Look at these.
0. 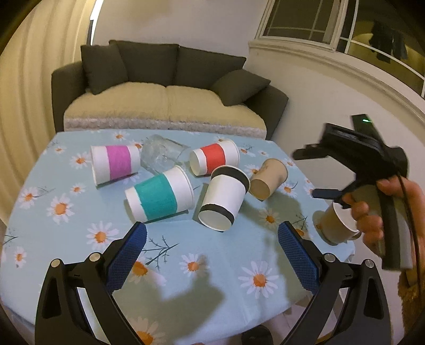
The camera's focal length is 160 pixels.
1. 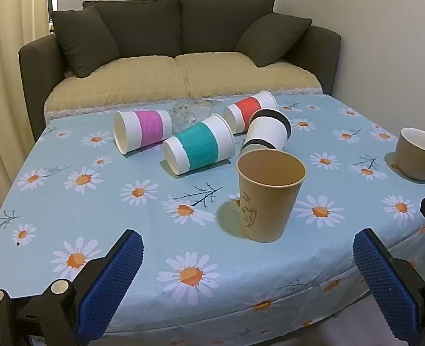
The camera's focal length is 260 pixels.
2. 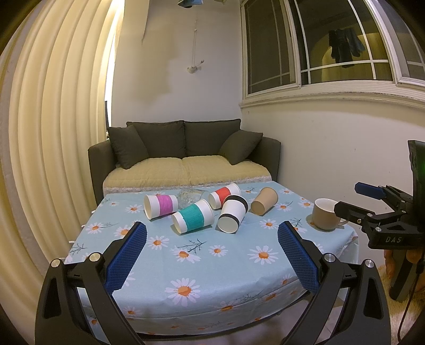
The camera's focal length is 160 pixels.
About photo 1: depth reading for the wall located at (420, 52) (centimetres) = 60
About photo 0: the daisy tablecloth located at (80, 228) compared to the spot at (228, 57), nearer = daisy tablecloth located at (80, 228)
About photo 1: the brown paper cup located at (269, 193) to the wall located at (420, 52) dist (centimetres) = 82
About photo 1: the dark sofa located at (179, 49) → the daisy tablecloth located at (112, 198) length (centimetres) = 120
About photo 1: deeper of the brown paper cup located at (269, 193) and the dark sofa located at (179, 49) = dark sofa
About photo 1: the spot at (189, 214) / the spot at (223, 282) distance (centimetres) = 10
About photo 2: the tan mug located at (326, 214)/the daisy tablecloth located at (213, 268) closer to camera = daisy tablecloth
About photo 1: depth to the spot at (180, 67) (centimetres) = 108
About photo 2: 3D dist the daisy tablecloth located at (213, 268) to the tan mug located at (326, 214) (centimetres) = 32
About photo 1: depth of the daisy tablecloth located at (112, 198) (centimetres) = 35
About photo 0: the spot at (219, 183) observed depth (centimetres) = 26
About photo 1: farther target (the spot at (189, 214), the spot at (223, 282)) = spot at (189, 214)
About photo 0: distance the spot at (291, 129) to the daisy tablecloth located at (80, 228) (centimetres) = 103
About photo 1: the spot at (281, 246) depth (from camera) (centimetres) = 28
